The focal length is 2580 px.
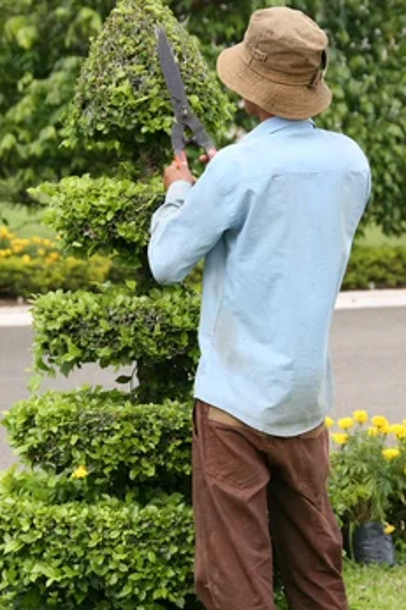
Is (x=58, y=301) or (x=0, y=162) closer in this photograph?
(x=58, y=301)

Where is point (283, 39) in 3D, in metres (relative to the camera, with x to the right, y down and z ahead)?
(0.20, -0.64, 6.24)

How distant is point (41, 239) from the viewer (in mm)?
24547

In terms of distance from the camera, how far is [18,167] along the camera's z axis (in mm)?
25764

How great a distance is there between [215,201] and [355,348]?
14231mm

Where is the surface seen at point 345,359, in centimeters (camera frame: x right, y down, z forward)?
(107, 41, 1941)

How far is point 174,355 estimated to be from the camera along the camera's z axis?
23.2 ft

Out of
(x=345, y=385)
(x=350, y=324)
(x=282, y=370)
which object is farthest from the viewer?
(x=350, y=324)

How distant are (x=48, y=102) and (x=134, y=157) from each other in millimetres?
17566

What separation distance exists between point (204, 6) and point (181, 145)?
19.2 metres

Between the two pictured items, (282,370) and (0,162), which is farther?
(0,162)

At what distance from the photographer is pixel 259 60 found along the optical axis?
20.6 feet

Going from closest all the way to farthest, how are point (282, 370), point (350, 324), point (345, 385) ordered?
point (282, 370) < point (345, 385) < point (350, 324)

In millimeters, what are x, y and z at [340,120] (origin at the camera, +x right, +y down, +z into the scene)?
(1345, -1811, 25396)

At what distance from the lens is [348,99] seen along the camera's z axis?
84.7ft

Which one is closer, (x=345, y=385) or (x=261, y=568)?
(x=261, y=568)

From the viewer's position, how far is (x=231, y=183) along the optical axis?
605 centimetres

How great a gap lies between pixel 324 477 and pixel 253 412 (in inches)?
16.5

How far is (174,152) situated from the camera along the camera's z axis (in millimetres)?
6729

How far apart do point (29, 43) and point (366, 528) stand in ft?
48.5

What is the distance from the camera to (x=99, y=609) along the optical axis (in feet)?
22.9

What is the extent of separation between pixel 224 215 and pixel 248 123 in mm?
19593

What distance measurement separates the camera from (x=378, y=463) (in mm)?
10795
